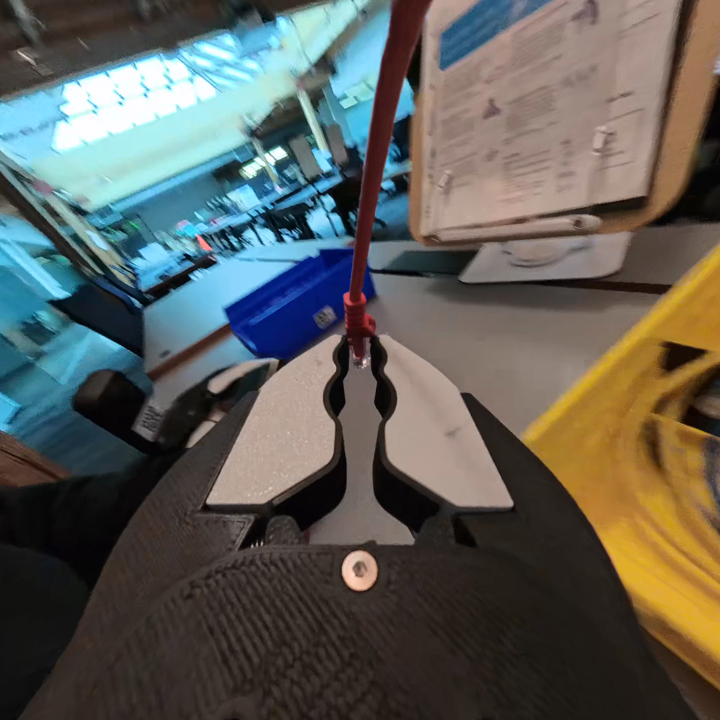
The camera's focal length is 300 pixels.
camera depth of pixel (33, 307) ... 465.5 cm
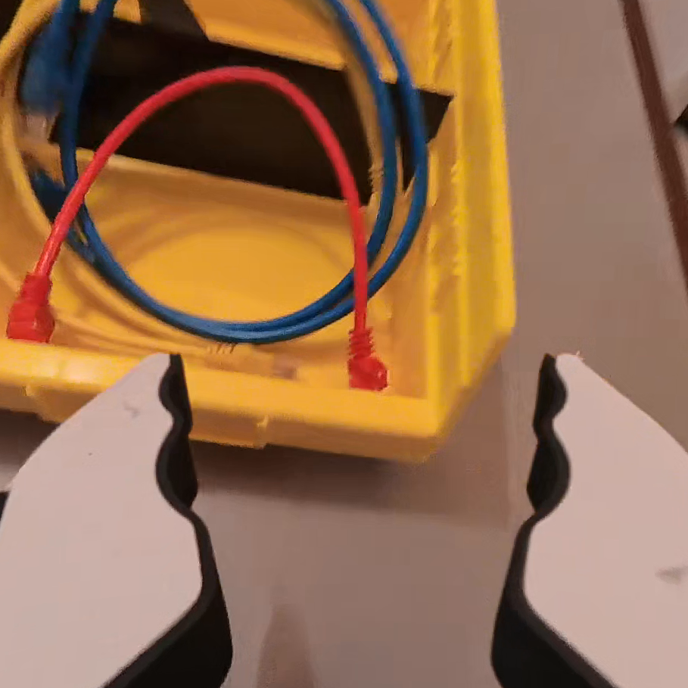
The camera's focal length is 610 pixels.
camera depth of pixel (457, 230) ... 23.1 cm
